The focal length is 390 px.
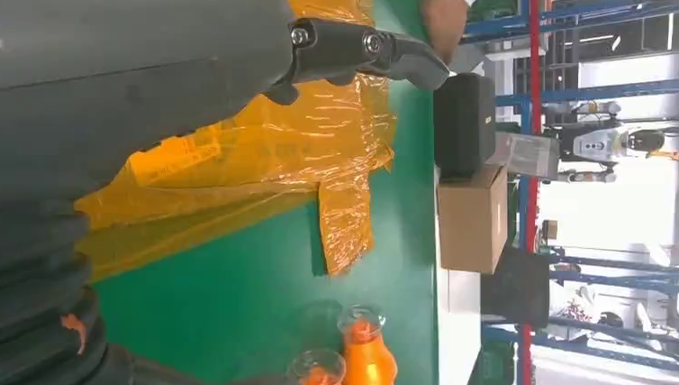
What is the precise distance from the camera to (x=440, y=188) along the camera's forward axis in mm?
846

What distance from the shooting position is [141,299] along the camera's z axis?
0.270m

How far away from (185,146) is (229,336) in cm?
16.6

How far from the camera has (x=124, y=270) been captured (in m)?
0.259

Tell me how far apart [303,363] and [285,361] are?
0.080 feet

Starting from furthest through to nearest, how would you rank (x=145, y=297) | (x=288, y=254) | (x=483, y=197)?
1. (x=483, y=197)
2. (x=288, y=254)
3. (x=145, y=297)

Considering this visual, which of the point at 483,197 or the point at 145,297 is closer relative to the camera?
the point at 145,297

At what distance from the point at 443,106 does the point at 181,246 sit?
66.5 centimetres

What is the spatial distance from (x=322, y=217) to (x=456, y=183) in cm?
48.1

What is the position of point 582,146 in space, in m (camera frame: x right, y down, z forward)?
(1.781, -0.336, 2.704)

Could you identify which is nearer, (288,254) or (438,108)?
(288,254)

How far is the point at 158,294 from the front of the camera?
28.0cm

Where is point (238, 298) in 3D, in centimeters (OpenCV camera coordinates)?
(-8.9, 9.4, 34.7)

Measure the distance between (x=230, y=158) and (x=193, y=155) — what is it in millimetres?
37

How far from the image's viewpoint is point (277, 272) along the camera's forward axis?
0.393 meters

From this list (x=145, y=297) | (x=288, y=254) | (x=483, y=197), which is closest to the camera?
(x=145, y=297)

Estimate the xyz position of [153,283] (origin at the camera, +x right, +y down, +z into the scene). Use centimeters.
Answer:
(-13.0, 6.4, 27.7)

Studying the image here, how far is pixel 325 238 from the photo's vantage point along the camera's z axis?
458 millimetres

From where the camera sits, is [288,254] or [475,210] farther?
[475,210]

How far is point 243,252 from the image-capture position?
0.352 metres

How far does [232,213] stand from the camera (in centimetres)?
33.8

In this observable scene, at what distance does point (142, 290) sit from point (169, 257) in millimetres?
29

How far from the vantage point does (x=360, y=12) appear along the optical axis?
1.849ft
